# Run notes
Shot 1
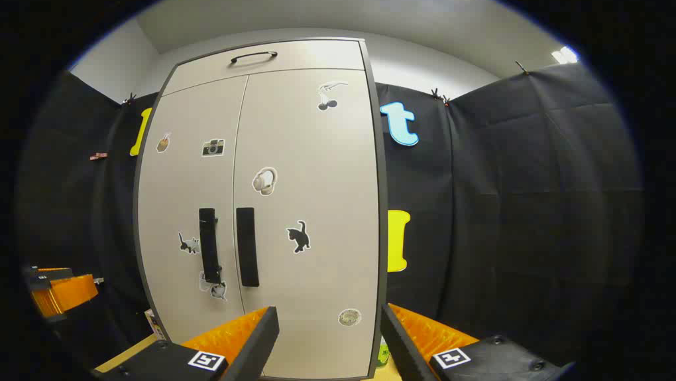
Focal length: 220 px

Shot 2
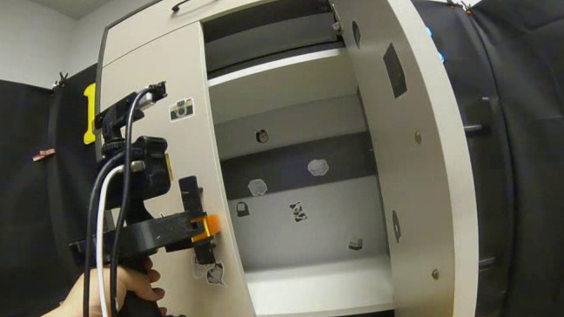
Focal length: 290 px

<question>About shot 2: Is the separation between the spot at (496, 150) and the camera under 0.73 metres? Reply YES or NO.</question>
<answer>YES</answer>
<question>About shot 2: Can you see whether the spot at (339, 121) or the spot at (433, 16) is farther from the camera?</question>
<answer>The spot at (433, 16) is farther.</answer>
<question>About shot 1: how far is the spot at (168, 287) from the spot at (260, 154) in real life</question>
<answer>They're about 0.377 metres apart.</answer>
